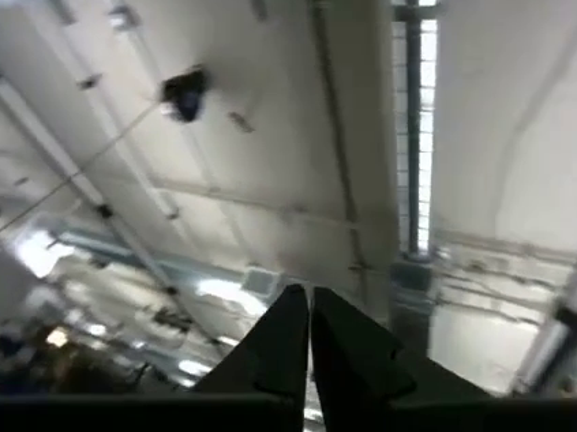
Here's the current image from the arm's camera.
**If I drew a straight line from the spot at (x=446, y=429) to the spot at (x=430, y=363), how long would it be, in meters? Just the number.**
0.026

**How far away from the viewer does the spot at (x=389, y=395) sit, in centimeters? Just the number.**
5.8

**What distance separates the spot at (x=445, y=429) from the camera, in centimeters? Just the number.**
4.3

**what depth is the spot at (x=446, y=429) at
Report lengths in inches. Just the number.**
1.7

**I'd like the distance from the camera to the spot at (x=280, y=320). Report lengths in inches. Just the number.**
3.3

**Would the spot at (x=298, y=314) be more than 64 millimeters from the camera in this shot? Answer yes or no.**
yes

